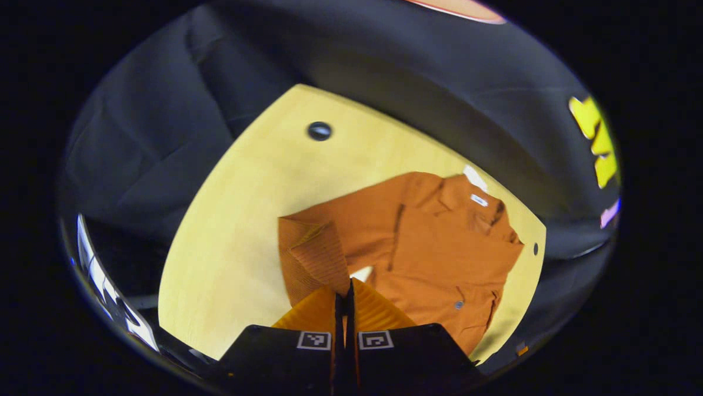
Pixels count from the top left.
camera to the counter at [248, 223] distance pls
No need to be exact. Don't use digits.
Twenty-seven centimetres
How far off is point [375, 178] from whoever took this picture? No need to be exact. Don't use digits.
Thirty-four centimetres
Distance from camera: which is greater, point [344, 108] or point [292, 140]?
Point [344, 108]
